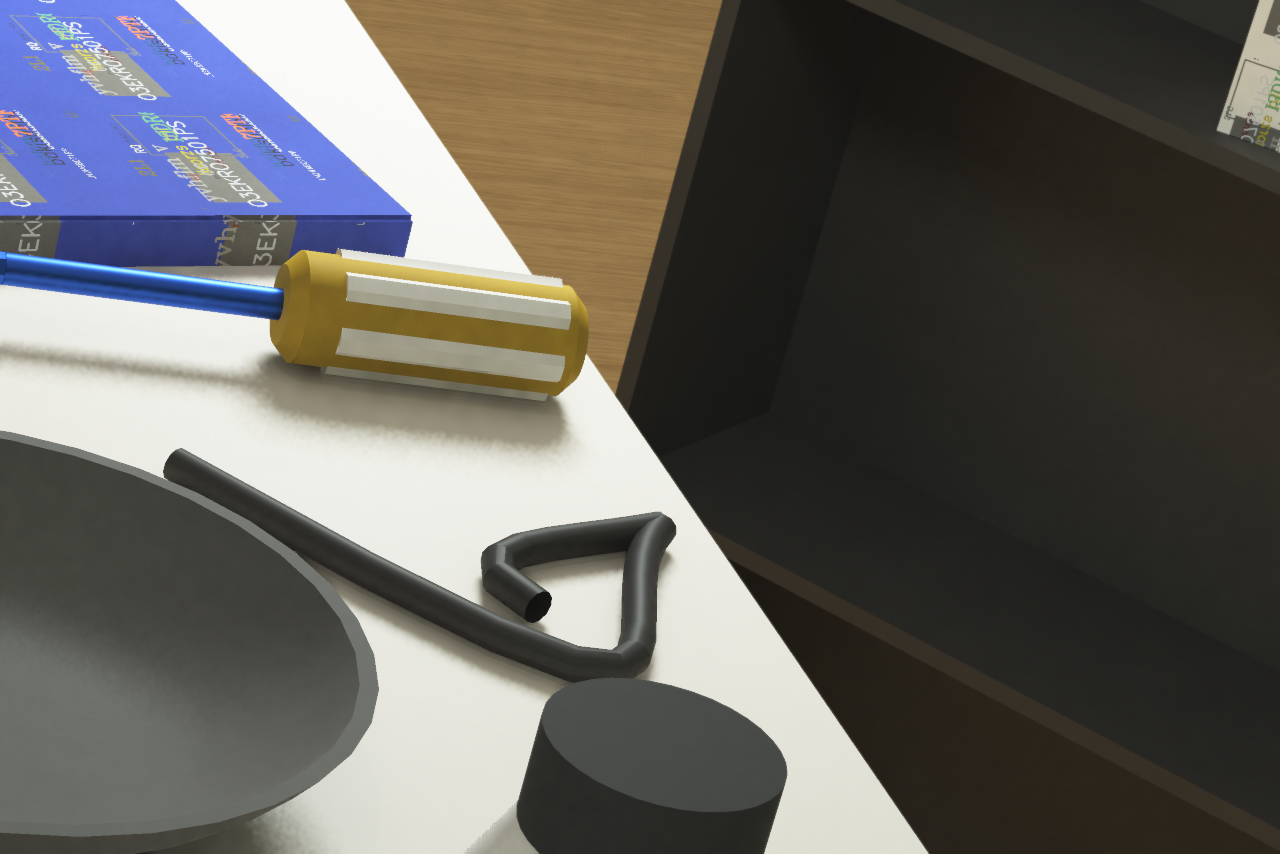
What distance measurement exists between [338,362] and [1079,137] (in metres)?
1.281

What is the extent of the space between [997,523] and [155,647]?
4.796ft

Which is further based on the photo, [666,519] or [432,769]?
[666,519]

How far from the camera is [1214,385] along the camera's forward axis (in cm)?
198.4

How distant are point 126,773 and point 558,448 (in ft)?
0.566

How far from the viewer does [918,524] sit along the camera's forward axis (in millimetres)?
2050

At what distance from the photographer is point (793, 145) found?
2020 millimetres

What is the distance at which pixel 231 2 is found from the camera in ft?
3.058

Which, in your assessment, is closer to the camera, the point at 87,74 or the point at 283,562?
the point at 283,562

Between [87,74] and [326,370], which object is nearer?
[326,370]

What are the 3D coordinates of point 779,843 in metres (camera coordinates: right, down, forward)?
(0.022, 0.067, 0.638)

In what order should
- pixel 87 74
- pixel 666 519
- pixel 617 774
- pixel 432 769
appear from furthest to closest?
1. pixel 87 74
2. pixel 666 519
3. pixel 432 769
4. pixel 617 774

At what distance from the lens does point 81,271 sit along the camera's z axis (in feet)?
2.420

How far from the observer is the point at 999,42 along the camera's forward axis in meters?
1.842

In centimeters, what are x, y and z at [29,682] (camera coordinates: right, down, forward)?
(-9.4, 3.9, 61.7)

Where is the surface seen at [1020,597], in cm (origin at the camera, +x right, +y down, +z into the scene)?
(19.1, 8.5, 200.1)

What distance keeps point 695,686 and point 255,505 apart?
0.082m

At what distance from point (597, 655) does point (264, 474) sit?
0.263ft

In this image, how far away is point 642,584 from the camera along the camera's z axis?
0.696m

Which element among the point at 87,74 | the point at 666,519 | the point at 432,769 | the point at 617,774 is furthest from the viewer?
the point at 87,74

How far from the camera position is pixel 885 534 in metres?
2.029

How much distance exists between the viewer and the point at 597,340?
2943mm

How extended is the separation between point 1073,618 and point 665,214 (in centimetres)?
28.8
